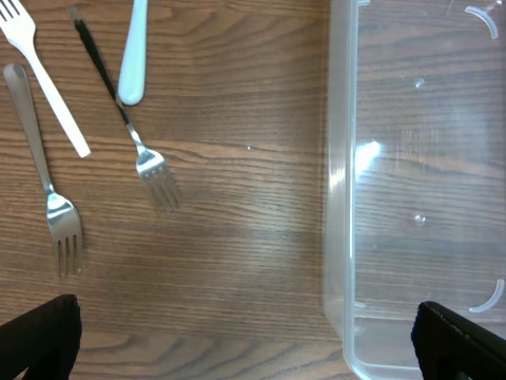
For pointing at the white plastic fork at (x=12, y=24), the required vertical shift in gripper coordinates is up.
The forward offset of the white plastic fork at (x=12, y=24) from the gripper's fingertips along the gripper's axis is 0.260 m.
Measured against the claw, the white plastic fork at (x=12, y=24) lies left.
